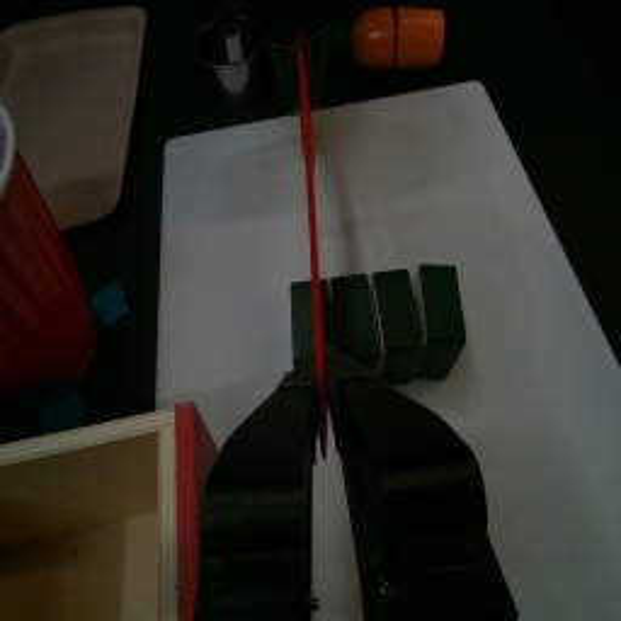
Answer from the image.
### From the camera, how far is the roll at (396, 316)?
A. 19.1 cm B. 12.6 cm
A

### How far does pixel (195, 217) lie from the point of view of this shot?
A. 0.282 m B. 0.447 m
A

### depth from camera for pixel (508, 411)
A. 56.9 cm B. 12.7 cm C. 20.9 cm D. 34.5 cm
C

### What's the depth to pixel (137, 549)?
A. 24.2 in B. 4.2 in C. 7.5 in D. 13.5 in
C

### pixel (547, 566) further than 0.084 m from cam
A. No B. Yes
B

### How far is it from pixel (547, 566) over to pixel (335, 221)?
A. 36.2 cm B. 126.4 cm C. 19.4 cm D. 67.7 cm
C

